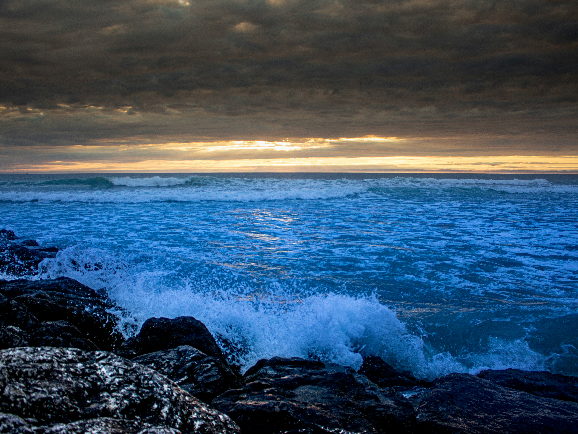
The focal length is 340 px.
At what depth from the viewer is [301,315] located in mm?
5134

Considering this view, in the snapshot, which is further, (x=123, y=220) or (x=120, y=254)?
(x=123, y=220)

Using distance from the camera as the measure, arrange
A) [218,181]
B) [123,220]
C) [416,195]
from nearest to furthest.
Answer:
1. [123,220]
2. [416,195]
3. [218,181]

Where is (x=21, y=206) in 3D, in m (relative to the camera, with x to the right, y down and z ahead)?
(-14.52, -0.54, 17.99)

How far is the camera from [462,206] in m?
18.6

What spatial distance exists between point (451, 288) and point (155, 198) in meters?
19.0

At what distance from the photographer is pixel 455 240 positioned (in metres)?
10.2

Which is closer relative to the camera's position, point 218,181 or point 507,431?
point 507,431

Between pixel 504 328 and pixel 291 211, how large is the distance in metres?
12.3

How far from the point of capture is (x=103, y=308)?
488 centimetres

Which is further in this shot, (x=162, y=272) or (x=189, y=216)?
(x=189, y=216)

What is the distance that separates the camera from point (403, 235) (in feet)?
35.3

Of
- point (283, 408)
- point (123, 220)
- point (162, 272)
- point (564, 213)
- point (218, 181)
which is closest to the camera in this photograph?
point (283, 408)

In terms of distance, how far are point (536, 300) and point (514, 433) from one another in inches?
170

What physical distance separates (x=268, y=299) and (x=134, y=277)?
2833mm

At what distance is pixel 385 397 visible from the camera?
282 centimetres

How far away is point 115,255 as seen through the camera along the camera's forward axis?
8250 mm

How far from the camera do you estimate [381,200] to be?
70.7 feet

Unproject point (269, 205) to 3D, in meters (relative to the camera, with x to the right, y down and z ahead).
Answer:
(-1.11, -0.65, 19.43)

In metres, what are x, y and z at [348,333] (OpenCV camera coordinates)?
(0.81, 1.60, 4.66)

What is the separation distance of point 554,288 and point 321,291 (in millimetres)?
4326

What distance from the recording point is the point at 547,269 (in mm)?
7518

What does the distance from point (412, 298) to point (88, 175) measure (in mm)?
73286
